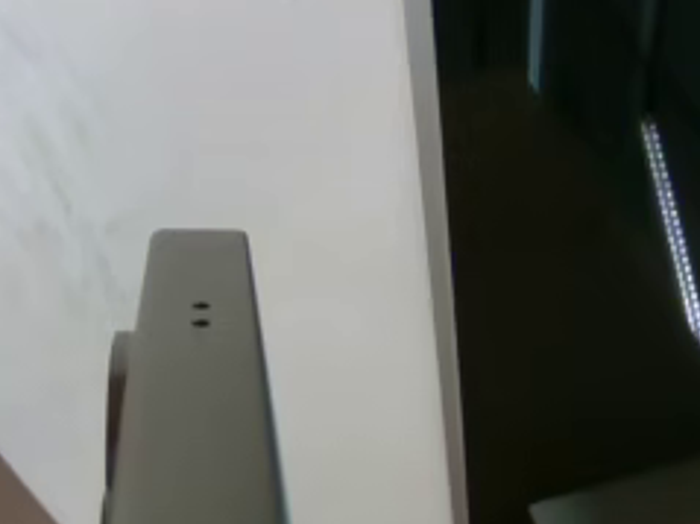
> depth from camera for the point at (294, 373)
75.6 centimeters.
> How far away from the viewer does the point at (341, 382) sit?
78.2 centimeters.
> Estimate how far the point at (546, 373) lies from the point at (654, 282) in the physical scene.
12.2 centimeters.
> Of the point at (546, 373) and the point at (478, 36), which is a longer way from the camera?
The point at (546, 373).
> What's the z-distance of the point at (455, 346) from the camera?
79.8 centimeters.
> Along the viewing direction, how far away is the point at (238, 86)?
53.9 centimeters.
